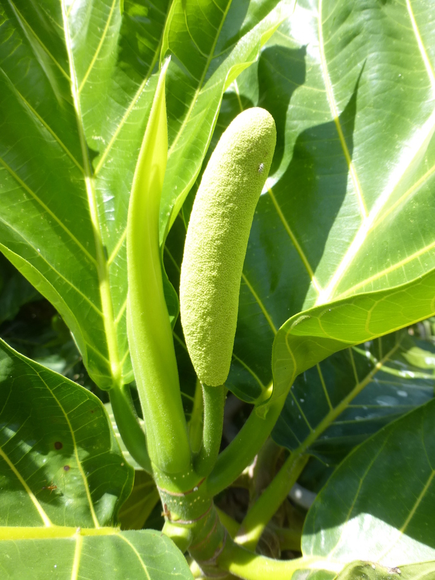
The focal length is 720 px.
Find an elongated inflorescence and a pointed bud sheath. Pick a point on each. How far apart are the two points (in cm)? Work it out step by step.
Elongated inflorescence: at (222, 240), depth ≈ 34.9 cm
Pointed bud sheath: at (153, 303), depth ≈ 38.3 cm
Gap across the image ≈ 4.8 cm
Depth gap = 38.3 - 34.9 = 3.4 cm
Straight-line distance = √(gap across the image² + depth gap²) = √(4.8² + 3.4²) = 5.9 cm
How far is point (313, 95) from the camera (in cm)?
45.8
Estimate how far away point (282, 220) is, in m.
0.46
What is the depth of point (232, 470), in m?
0.43
